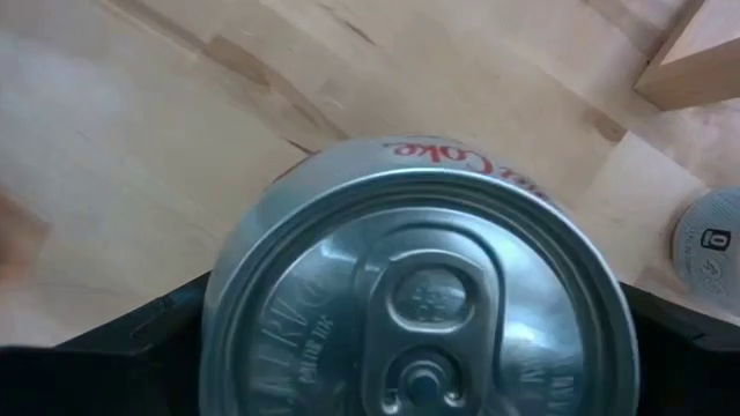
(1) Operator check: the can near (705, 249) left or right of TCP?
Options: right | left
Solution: right
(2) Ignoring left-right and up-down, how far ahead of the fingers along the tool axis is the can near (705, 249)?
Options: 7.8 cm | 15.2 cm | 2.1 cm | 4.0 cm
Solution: 4.0 cm
